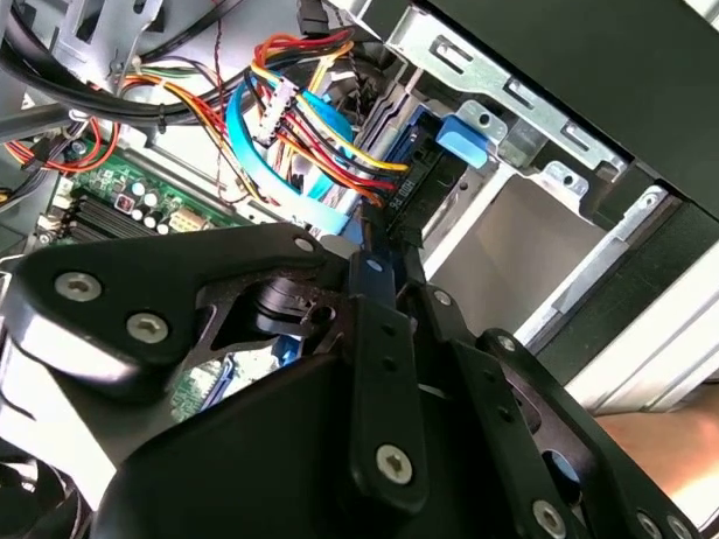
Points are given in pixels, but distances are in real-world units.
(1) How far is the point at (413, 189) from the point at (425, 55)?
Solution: 4.7 cm
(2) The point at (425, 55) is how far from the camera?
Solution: 13.2 cm
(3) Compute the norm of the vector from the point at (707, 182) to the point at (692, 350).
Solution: 31.2 cm
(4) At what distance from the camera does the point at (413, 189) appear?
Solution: 16.5 cm
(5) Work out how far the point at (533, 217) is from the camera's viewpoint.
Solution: 23.9 cm
